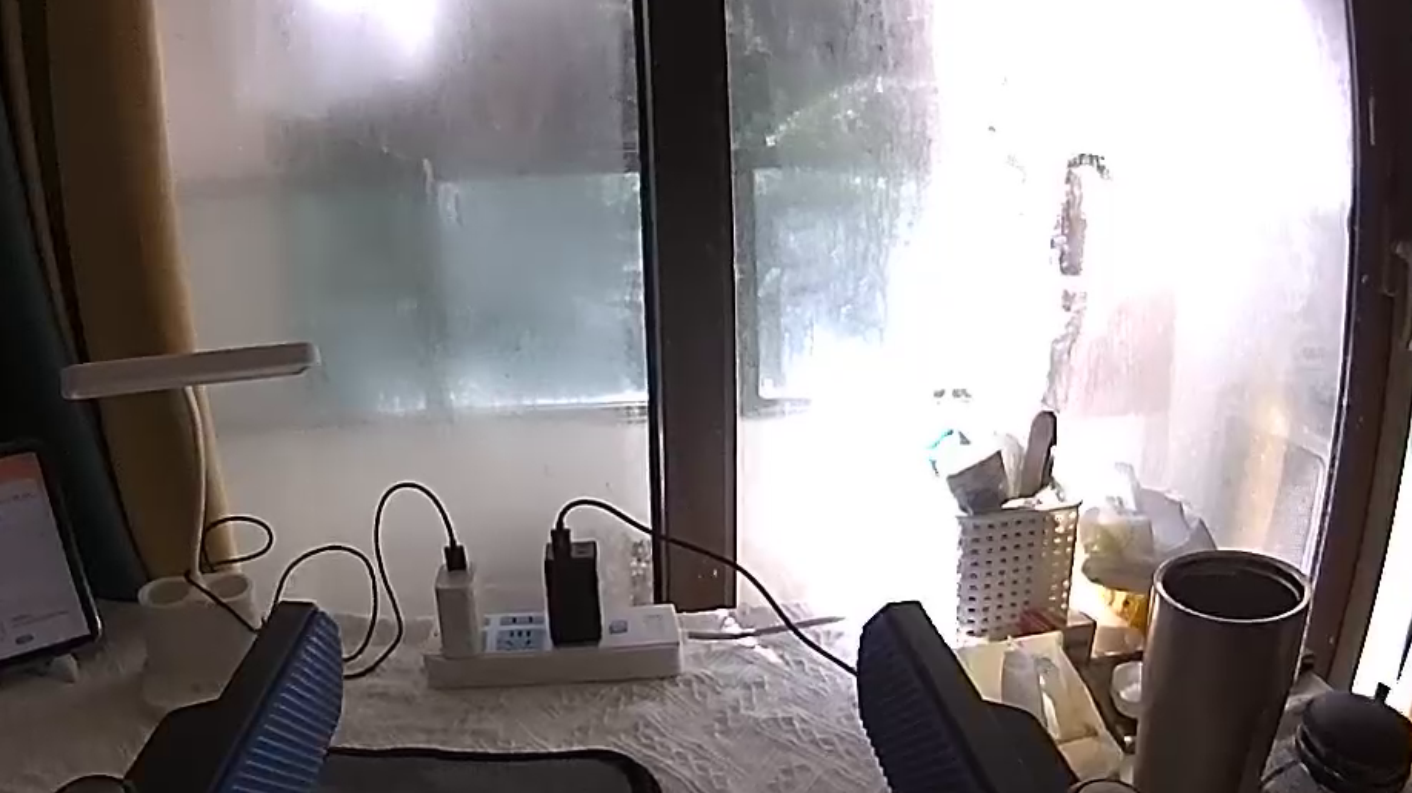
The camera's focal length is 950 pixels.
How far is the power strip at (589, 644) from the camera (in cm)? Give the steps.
Actual span ≈ 18.9 cm
Endpoints: (423, 654), (681, 640)
Span in pixels = √((681 − 423)² + (654 − 640)²) = 258 px
Depth = focal length × actual span ÷ span in pixels = 950 × 18.9 ÷ 258 = 69.6 cm
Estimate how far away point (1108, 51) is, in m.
0.790
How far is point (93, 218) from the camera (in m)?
0.653
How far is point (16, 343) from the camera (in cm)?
66.3
